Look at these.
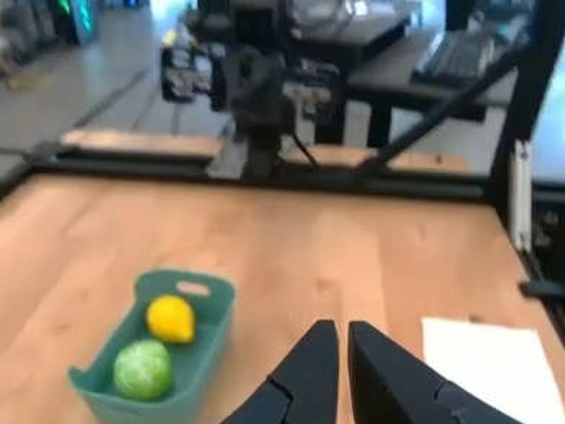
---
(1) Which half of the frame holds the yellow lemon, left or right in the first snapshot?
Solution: Left
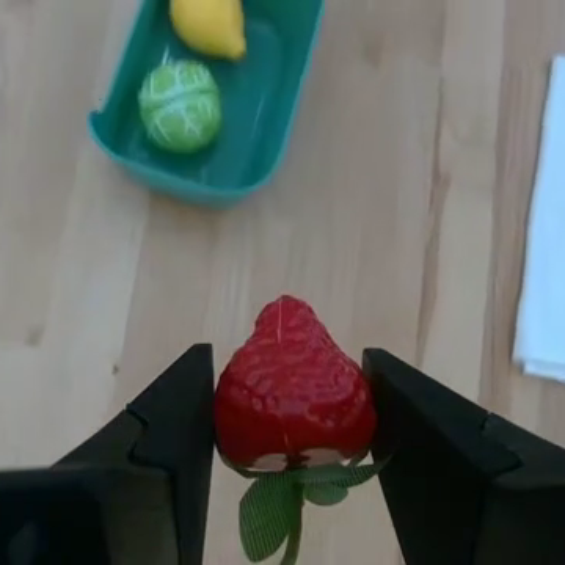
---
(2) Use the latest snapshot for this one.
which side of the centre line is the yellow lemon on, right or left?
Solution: Left
